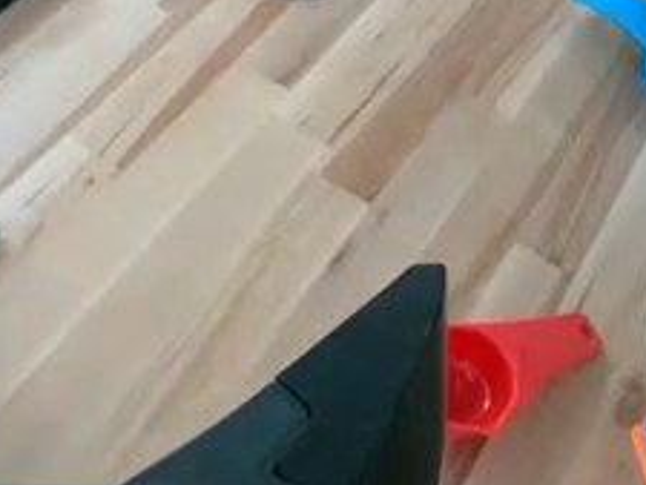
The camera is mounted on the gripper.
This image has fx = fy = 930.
Nearer to camera: pixel (604, 27), or pixel (277, 311)?
pixel (277, 311)

What's the camera depth reading for pixel (90, 173) in mm? Number only.
582

Tell me how far into the scene pixel (15, 431) sits, measured from the camera. Measure in mm. Number only.
507

Estimate how far from the lens pixel (4, 124) is. Measure in mm. Number only.
592

Tell me the distance between the camera and pixel (282, 119). Measure in mm. Number only.
614

